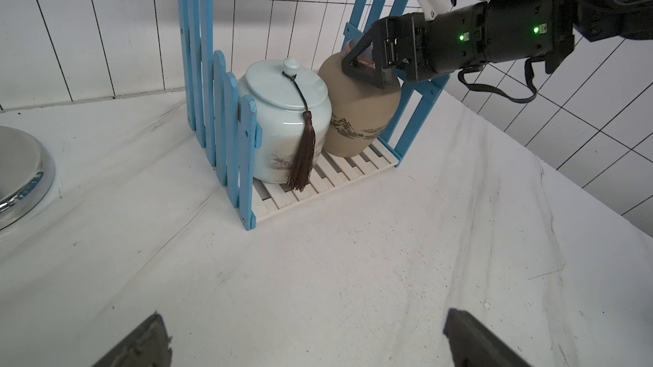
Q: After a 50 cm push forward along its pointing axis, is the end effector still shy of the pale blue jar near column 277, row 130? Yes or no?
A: no
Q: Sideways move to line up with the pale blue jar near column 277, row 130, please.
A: left 2 cm
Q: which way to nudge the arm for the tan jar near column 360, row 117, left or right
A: right
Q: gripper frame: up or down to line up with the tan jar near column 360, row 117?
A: down
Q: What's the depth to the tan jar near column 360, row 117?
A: 37 cm
